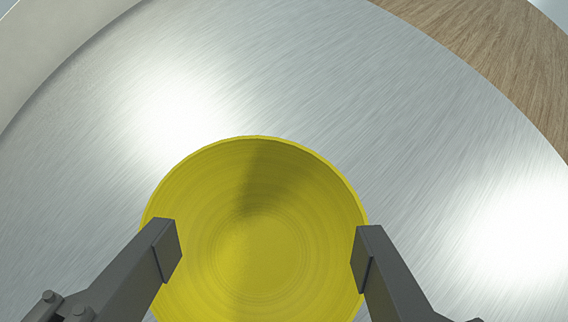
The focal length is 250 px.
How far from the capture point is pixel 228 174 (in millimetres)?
215

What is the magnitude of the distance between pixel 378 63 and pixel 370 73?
24mm

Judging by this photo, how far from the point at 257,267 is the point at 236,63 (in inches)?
9.54

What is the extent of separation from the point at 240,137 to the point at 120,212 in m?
0.169

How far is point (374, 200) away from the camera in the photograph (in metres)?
0.222

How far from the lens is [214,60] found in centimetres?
31.2

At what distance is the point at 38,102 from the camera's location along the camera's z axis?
0.343m

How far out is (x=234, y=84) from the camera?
29.1 cm

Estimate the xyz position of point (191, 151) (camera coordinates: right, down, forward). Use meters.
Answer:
(-0.098, -0.010, 0.257)

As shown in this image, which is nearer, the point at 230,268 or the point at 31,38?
the point at 230,268

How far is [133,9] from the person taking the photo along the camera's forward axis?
16.59 inches

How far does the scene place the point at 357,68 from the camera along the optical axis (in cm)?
28.8

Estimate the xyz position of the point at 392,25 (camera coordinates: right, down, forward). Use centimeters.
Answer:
(16.4, -20.3, 32.2)

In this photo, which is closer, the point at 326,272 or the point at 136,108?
the point at 326,272

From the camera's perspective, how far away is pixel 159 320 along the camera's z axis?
13.9cm

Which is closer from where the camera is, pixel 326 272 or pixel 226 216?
pixel 326 272

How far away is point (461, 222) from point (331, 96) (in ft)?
0.632
